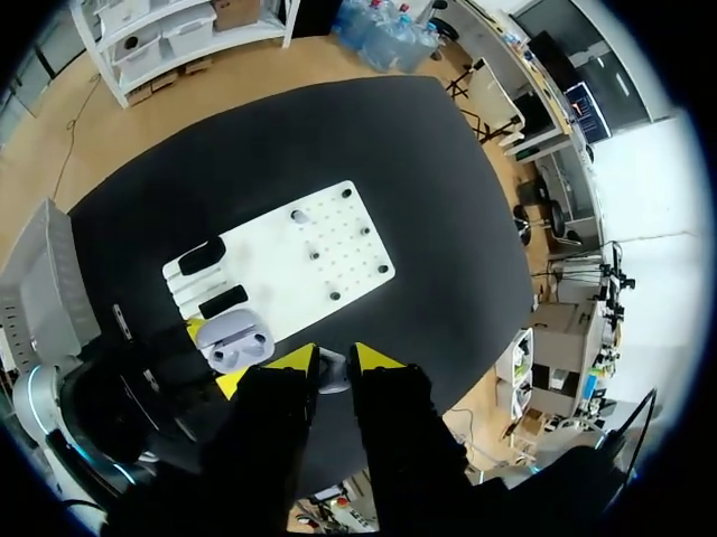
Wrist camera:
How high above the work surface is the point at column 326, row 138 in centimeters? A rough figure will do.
0 cm
